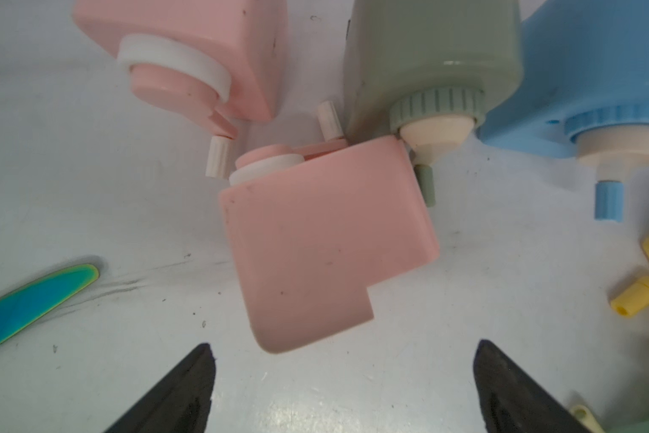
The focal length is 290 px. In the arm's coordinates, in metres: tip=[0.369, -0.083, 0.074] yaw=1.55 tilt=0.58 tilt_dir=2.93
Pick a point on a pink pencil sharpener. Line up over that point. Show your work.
Pink pencil sharpener: at (325, 244)
Where the gripper would land: (330, 345)
Error right in the picture ≈ -0.002 m
Error up in the picture ≈ 0.033 m
Picture right, in the arm's axes = (cos(yaw), sin(yaw)) = (cos(1.55), sin(1.55)) = (0.021, 1.000)
Picture up, in the arm's axes = (-sin(yaw), cos(yaw)) = (-1.000, 0.021)
Move = error right × picture right + error up × picture up = -0.002 × (0.021, 1.000) + 0.033 × (-1.000, 0.021) = (-0.033, -0.001) m
New position = tip + move = (0.369, -0.083) + (-0.033, -0.001) = (0.336, -0.084) m
Distance to move = √((-0.033)² + (-0.001)²) = 0.033 m
Lined up already (within 0.02 m)? 0.033 ≥ 0.02, so no
